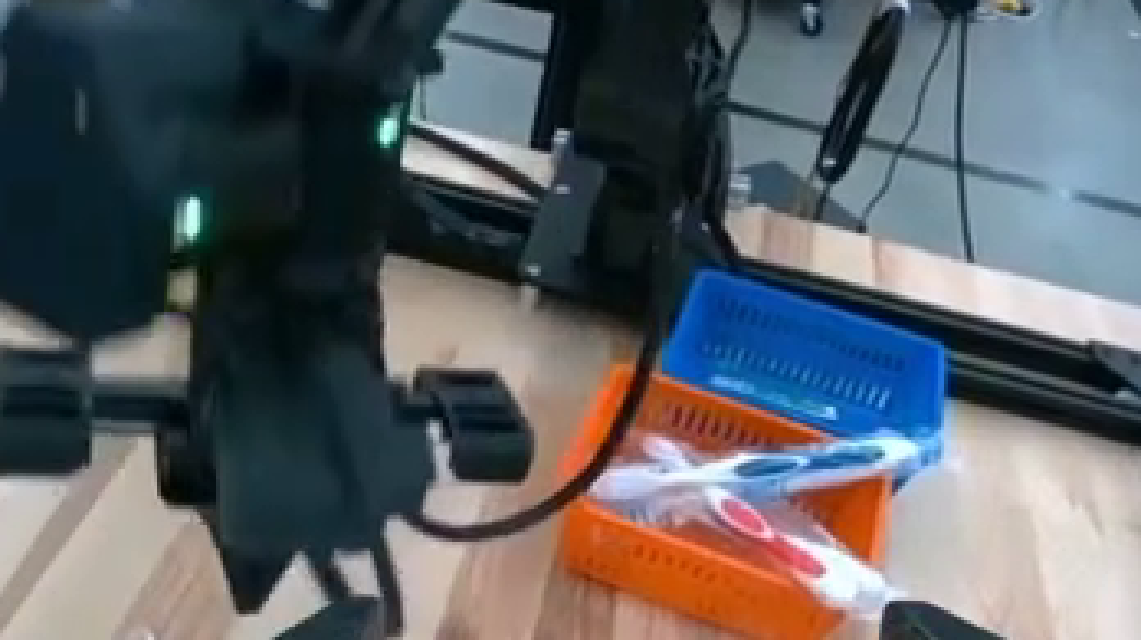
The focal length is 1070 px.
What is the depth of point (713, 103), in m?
0.603
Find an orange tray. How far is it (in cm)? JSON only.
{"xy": [657, 566], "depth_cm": 49.6}
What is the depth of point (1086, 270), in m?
2.584
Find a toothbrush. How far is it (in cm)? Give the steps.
Location: (768, 474)
Endpoints: (607, 470), (915, 462)
Size in pixels = √((915 - 607)² + (470 - 462)²) = 308 px
True size ≈ 15.3 cm
Depth = focal length · true size / size in pixels = 1070 · 15.3 / 308 = 53.2 cm
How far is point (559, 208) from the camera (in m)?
0.705
